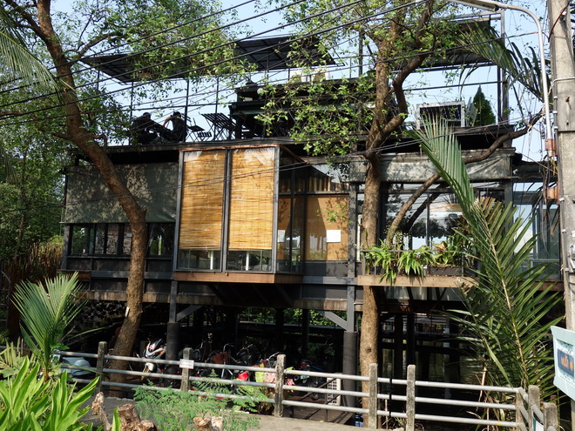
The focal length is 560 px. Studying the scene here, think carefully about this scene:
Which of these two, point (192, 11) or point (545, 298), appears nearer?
point (545, 298)

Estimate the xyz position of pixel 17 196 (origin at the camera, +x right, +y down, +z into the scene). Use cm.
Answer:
(-1078, -77, 2276)

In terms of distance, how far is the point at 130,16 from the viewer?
49.6 feet

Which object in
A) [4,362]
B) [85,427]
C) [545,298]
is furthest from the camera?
[545,298]

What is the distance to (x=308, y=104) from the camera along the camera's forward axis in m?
14.2

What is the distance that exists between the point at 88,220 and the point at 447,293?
1154 centimetres

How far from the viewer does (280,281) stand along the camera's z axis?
14.6m

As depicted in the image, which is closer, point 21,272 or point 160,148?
point 160,148

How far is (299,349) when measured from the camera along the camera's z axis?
905 inches

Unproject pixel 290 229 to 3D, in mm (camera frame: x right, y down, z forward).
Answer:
(87, 382, 15474)

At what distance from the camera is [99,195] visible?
18.5 m

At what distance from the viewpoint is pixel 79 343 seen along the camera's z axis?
66.1ft

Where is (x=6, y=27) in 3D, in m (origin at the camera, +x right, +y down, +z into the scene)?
(-4.52, -3.03, 9.15)

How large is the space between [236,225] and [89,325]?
8.69 metres

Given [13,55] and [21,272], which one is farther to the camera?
[21,272]

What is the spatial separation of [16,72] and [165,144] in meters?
8.49

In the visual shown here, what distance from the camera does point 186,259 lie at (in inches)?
611

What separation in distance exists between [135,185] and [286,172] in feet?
18.2

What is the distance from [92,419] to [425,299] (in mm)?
8663

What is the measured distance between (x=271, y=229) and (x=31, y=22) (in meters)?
8.28

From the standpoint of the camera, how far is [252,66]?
46.0ft

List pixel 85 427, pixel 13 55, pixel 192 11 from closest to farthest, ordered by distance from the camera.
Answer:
pixel 85 427 < pixel 13 55 < pixel 192 11

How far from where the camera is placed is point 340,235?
52.0ft
